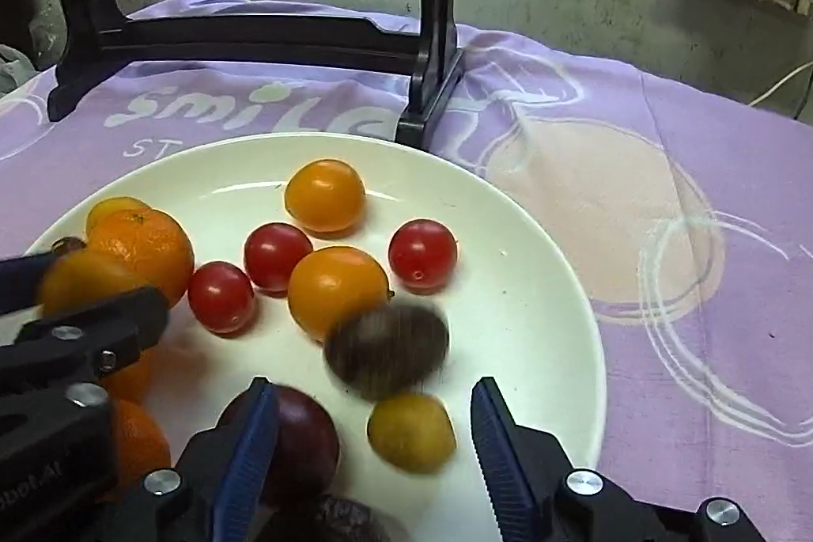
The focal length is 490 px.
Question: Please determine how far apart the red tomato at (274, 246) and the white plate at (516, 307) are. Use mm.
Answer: 103 mm.

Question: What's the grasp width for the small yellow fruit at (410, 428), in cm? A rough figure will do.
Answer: 3 cm.

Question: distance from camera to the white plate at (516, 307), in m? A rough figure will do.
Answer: 0.20 m.

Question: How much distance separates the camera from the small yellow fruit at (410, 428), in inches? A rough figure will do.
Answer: 6 in.

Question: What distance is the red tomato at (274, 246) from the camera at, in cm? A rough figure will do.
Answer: 20 cm.

